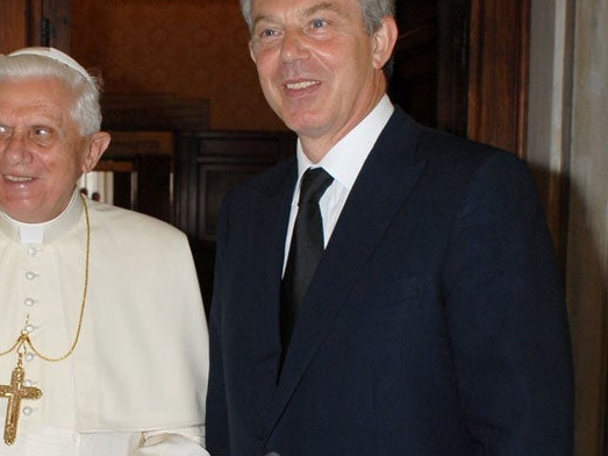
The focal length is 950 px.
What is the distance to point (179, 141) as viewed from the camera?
9985 mm

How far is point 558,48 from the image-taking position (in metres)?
3.24

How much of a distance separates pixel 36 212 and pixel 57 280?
178mm

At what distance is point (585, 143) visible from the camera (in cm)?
309

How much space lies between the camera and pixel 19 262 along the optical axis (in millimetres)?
2156

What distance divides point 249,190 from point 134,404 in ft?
1.83

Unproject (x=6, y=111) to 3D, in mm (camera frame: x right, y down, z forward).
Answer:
(-639, -252, 2004)

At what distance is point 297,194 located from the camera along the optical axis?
1823 mm

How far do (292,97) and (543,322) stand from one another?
59 cm

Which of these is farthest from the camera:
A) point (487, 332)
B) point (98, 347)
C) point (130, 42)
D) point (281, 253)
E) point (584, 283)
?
point (130, 42)

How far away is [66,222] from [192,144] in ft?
25.7

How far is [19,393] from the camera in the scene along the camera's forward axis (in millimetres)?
2002

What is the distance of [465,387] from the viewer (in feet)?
4.92

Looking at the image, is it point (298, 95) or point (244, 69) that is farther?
point (244, 69)

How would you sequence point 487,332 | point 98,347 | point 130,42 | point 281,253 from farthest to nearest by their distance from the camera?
point 130,42, point 98,347, point 281,253, point 487,332

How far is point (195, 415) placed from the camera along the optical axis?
215cm

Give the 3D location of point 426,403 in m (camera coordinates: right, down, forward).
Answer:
(0.19, 0.28, 1.52)

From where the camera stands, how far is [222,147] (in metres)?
9.96

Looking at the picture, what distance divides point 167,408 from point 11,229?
56 centimetres

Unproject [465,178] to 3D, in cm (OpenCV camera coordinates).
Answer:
(25, -8, 154)

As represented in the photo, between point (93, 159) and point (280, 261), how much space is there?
660 mm

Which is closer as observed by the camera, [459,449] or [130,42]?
[459,449]
